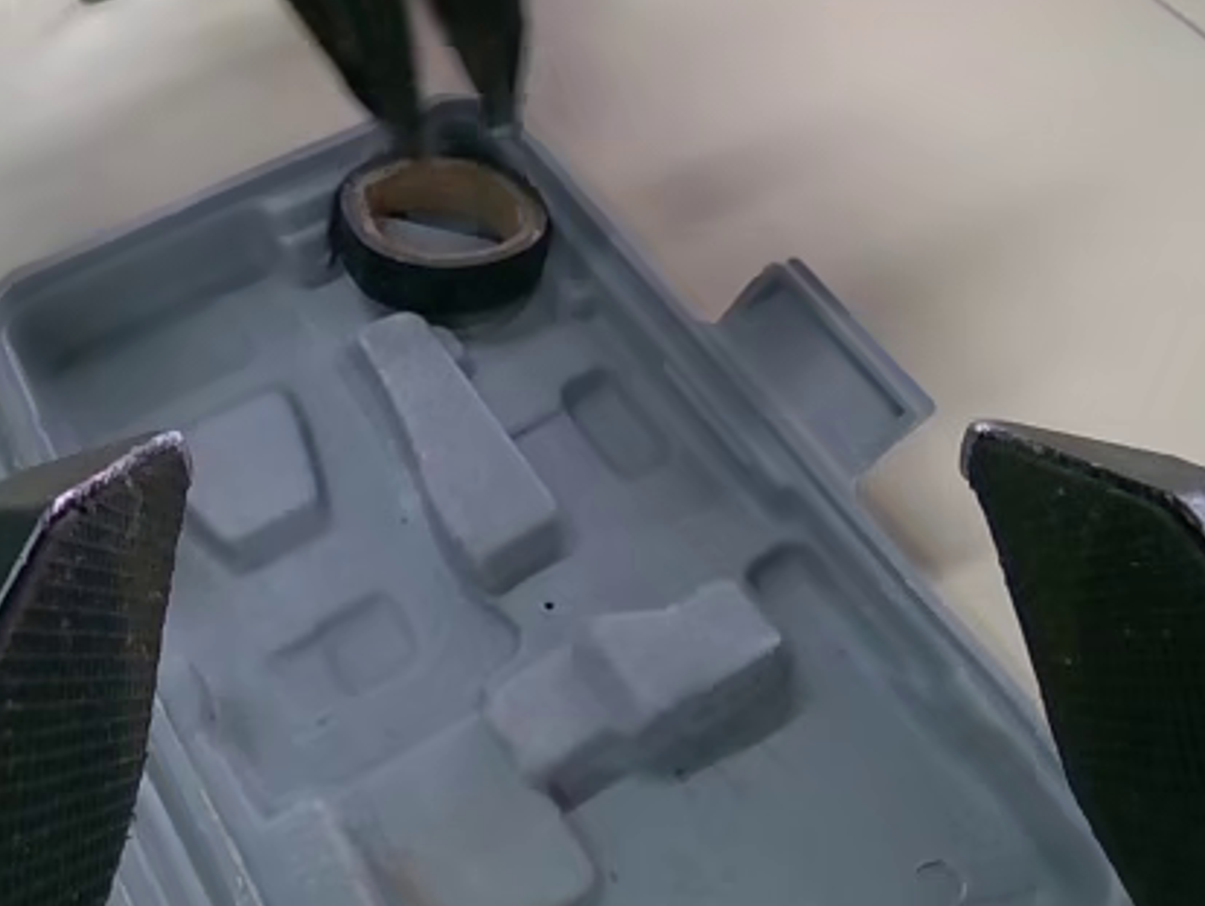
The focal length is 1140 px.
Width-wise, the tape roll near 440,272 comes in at 1.8 in.
